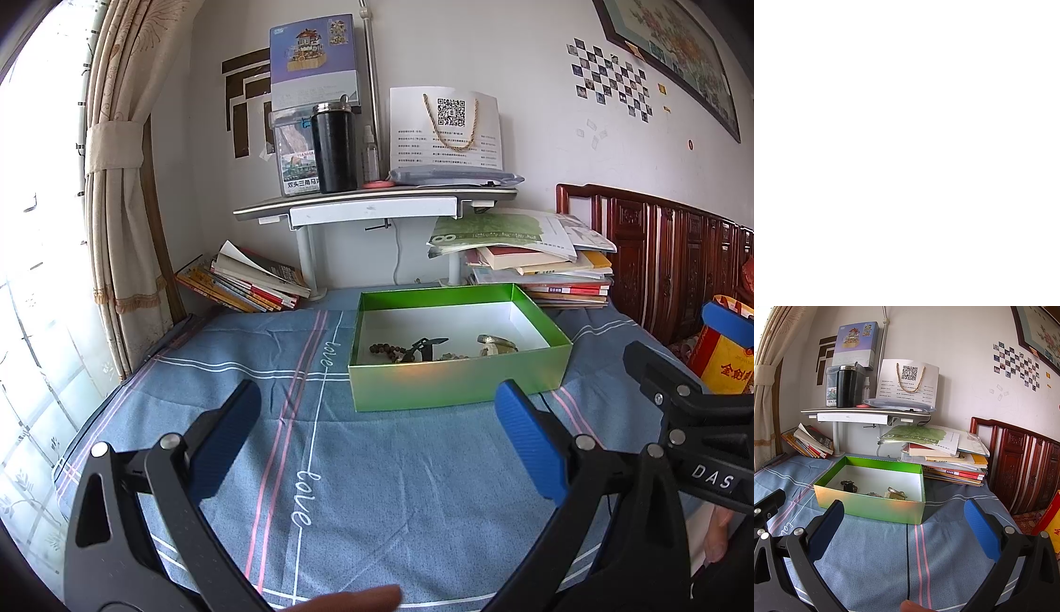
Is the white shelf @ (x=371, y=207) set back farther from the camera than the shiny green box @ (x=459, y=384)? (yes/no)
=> yes
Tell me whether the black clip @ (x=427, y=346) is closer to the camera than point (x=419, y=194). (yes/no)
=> yes
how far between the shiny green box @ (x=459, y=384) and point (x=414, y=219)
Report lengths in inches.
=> 18.8 inches
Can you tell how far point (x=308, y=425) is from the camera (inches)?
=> 12.6 inches
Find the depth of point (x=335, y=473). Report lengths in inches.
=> 10.0 inches
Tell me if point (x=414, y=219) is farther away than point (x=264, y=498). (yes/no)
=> yes
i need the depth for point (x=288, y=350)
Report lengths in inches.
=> 18.6 inches
